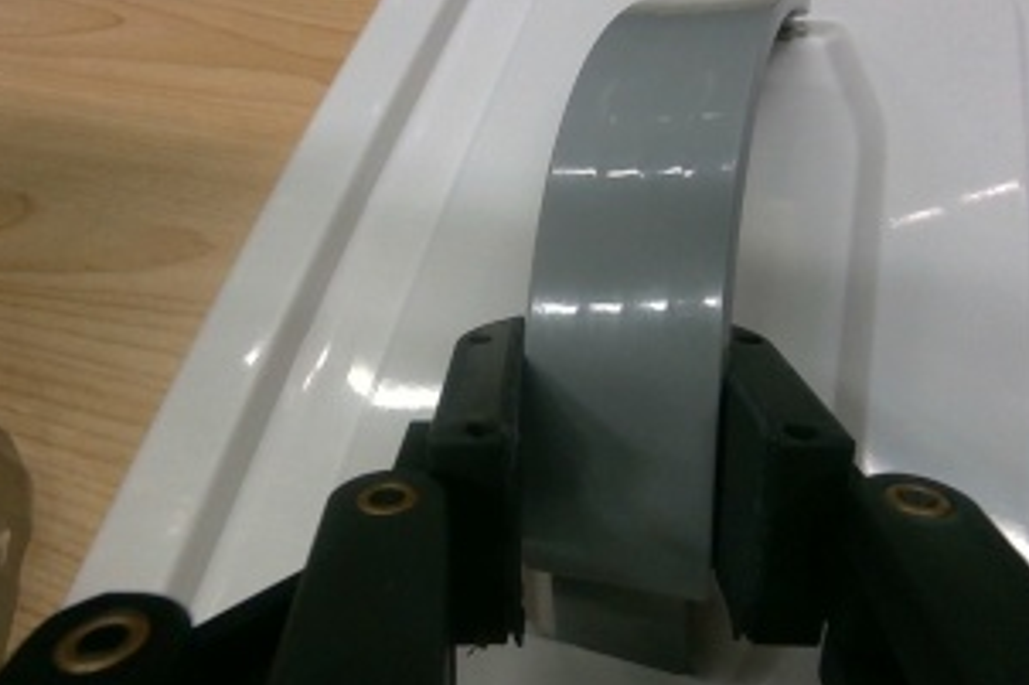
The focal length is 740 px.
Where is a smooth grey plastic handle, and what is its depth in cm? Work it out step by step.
Location: (649, 165)
Edges: (537, 261), (728, 293)
Apparent span = √((728 - 537)² + (293 - 261)²) = 194 px
True span ≈ 2.2 cm
Depth = focal length · true span / apparent span = 740 · 2.2 / 194 = 8.4 cm
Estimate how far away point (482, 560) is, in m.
0.074
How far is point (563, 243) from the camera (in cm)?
8.7
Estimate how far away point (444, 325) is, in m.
0.139
